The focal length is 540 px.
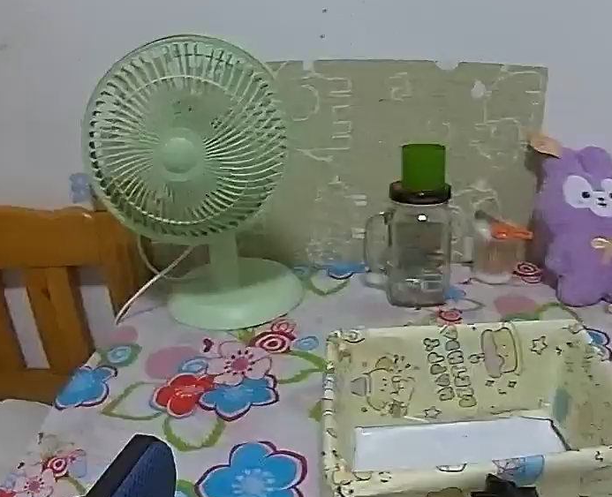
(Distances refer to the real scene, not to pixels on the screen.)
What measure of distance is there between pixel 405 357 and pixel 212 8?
0.529 metres

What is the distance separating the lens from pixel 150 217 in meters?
0.542

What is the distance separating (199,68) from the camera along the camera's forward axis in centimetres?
48.7

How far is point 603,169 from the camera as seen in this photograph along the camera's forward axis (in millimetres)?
646

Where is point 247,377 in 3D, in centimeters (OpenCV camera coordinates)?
(-5.9, 12.5, 52.3)

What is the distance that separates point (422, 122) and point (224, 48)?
12.63 inches

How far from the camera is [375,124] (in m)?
0.713

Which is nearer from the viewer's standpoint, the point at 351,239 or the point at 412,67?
the point at 412,67

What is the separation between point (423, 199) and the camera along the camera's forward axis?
0.595 m

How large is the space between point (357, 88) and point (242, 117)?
0.250m

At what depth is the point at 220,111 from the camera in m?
0.495

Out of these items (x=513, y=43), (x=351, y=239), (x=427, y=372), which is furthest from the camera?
(x=351, y=239)

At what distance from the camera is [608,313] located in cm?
58.2

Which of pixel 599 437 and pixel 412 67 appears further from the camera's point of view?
pixel 412 67

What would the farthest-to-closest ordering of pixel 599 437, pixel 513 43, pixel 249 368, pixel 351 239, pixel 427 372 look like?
pixel 351 239
pixel 513 43
pixel 249 368
pixel 427 372
pixel 599 437

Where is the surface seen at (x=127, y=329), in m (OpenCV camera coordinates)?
(-0.218, 0.094, 0.628)

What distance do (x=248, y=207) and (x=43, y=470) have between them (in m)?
0.321

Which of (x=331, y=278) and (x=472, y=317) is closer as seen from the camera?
(x=472, y=317)

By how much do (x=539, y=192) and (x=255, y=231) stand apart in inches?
15.61

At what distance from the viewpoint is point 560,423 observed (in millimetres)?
383

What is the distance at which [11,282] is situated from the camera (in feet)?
2.717

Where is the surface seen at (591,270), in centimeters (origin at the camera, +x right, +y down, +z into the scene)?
(34.3, 2.4, 59.3)

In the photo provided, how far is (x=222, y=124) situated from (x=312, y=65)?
246 millimetres
